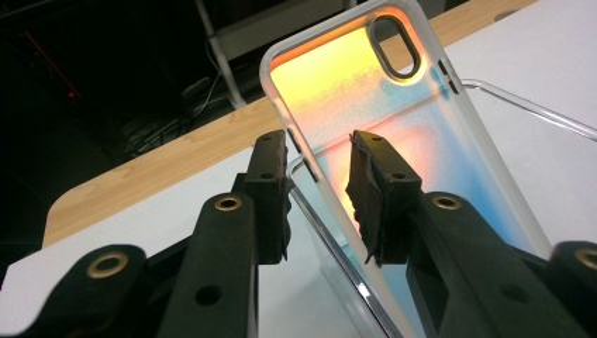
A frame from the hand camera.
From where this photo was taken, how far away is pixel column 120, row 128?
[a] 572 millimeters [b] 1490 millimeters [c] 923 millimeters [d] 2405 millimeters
[b] 1490 millimeters
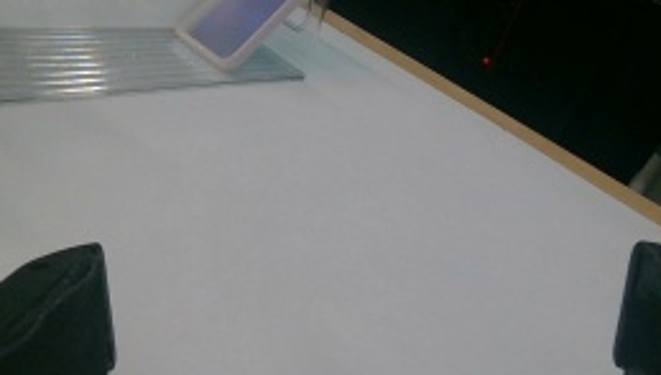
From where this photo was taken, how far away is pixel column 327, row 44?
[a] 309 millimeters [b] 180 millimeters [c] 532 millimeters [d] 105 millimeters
[c] 532 millimeters
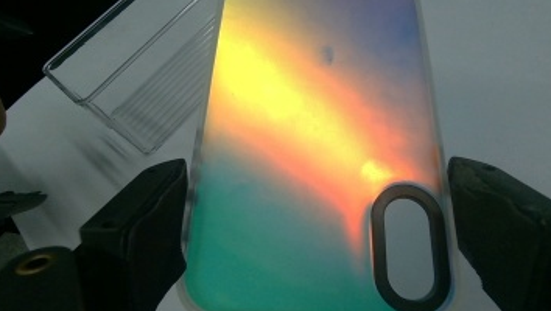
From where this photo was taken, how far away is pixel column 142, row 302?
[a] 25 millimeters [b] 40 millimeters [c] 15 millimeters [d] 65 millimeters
[d] 65 millimeters
